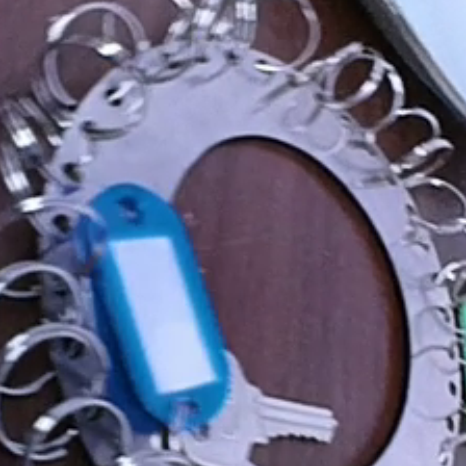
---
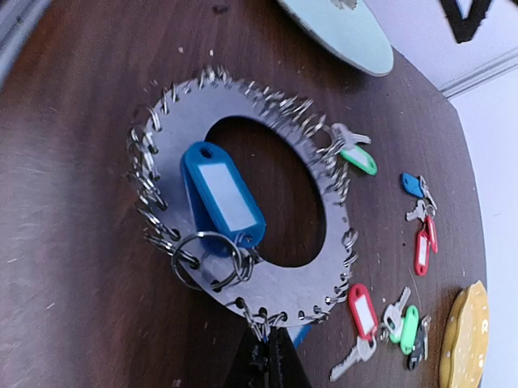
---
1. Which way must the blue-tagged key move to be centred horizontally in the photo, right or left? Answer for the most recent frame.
Left.
